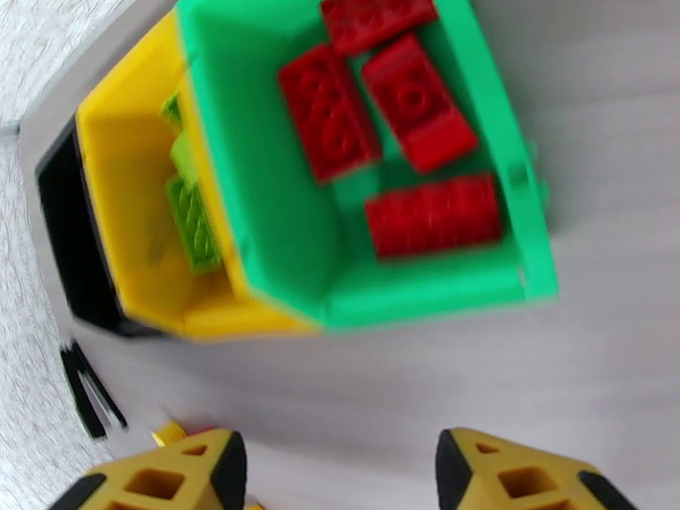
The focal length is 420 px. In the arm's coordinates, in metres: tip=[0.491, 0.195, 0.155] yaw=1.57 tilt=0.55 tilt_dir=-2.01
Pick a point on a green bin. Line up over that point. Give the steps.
Green bin: at (251, 137)
Where the gripper would land: (467, 305)
Gap right in the picture ≈ -0.093 m
Gap up in the picture ≈ 0.072 m
Picture right, in the arm's axes = (cos(yaw), sin(yaw)) = (cos(1.57), sin(1.57)) = (0.001, 1.000)
Picture up, in the arm's axes = (-sin(yaw), cos(yaw)) = (-1.000, 0.001)
Move = gap right · picture right + gap up · picture up = -0.093 · (0.001, 1.000) + 0.072 · (-1.000, 0.001) = (-0.072, -0.093) m
Goal = tip + move = (0.491, 0.195) + (-0.072, -0.093) = (0.419, 0.102) m
Length of the move = √((-0.072)² + (-0.093)²) = 0.118 m
Lined up to begin with (within 0.02 m)? 0.118 ≥ 0.02, so no
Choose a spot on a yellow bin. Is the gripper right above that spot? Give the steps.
Yellow bin: at (127, 235)
Where the gripper would land: (467, 305)
Gap right in the picture ≈ -0.204 m
Gap up in the picture ≈ 0.017 m
Picture right, in the arm's axes = (cos(yaw), sin(yaw)) = (cos(1.57), sin(1.57)) = (0.001, 1.000)
Picture up, in the arm's axes = (-sin(yaw), cos(yaw)) = (-1.000, 0.001)
Move = gap right · picture right + gap up · picture up = -0.204 · (0.001, 1.000) + 0.017 · (-1.000, 0.001) = (-0.017, -0.204) m
Goal = tip + move = (0.491, 0.195) + (-0.017, -0.204) = (0.474, -0.009) m
Length of the move = √((-0.017)² + (-0.204)²) = 0.205 m
Lined up (within 0.02 m)? 0.205 ≥ 0.02, so no
